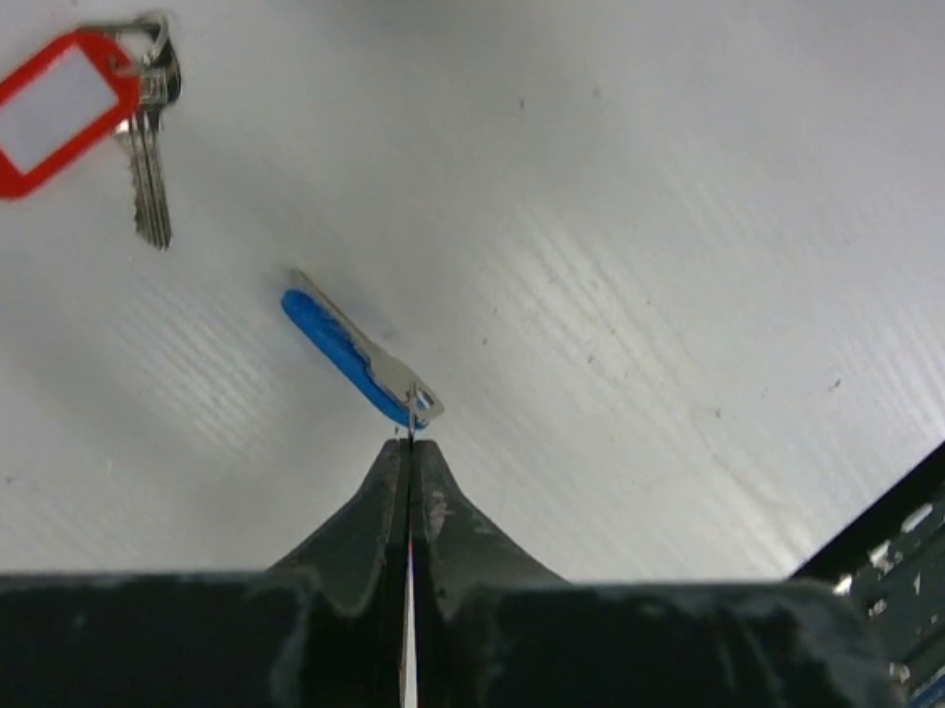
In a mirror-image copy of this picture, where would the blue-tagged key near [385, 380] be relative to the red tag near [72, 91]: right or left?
left
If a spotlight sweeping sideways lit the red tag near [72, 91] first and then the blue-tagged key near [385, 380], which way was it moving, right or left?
right
